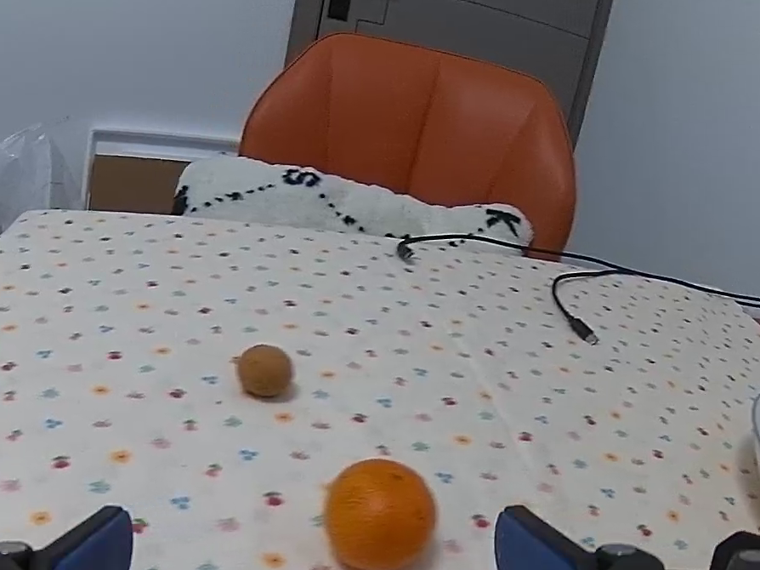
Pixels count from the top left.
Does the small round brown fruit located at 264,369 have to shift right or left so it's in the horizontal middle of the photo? Right.
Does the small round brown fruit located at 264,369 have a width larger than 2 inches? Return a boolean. False
